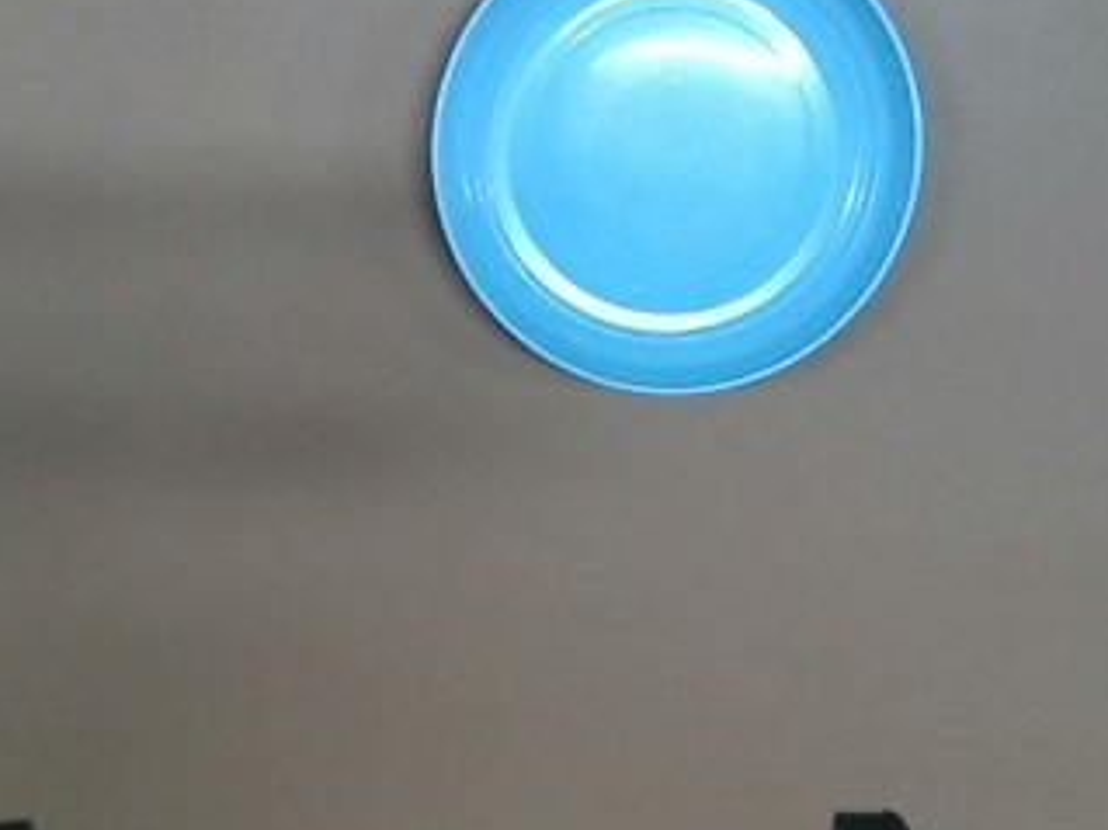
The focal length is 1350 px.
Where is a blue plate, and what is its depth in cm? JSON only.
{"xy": [679, 112], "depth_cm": 55.4}
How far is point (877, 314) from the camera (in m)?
0.579
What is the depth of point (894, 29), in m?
0.525
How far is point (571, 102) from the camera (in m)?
0.553
